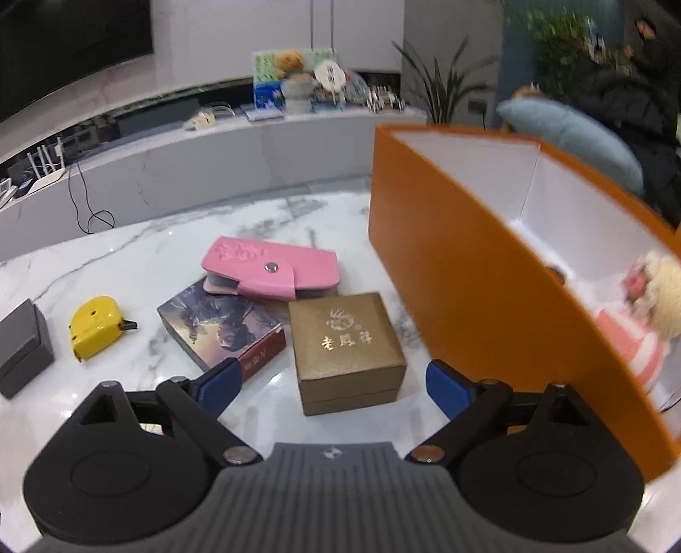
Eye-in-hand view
Which is at a greater distance from the camera, the spot at pixel (235, 408) or the marble table at (127, 264)? Return JSON.
=> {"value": "marble table at (127, 264)"}
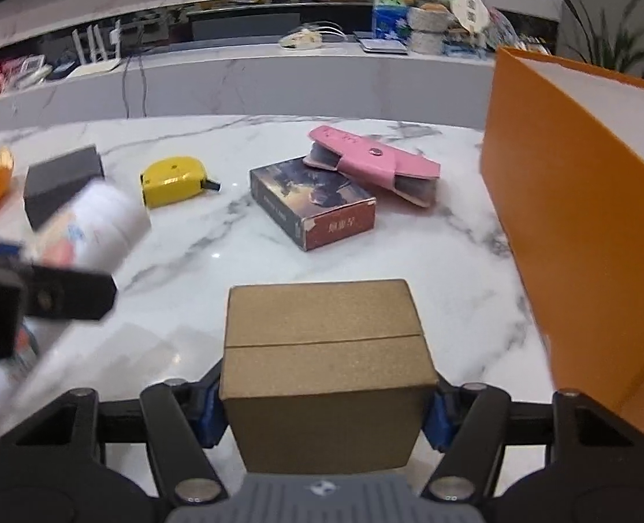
Which is at a greater distance from the camera, the spot at pixel (56, 393) or the spot at pixel (477, 161)? Return JSON.
=> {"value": "spot at pixel (477, 161)"}
